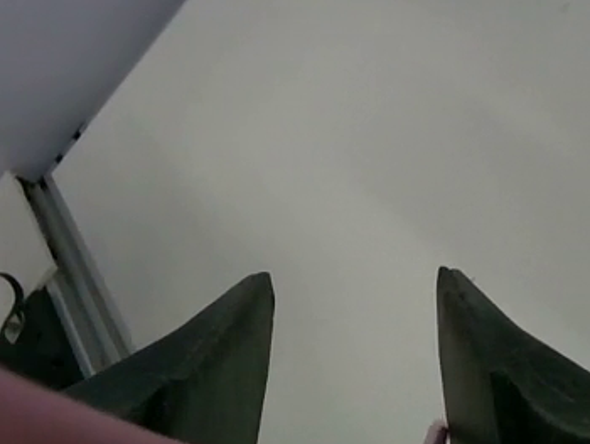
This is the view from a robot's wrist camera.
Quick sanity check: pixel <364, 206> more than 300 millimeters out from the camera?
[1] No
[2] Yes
2
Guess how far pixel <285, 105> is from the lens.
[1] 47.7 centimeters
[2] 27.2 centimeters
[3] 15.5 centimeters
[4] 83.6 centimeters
1
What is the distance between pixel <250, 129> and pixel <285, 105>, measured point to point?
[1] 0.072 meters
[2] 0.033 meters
2
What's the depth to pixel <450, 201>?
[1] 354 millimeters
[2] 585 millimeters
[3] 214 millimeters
1
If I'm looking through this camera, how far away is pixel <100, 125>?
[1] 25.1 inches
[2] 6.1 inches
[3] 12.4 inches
1
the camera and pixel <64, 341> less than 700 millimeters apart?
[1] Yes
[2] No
1
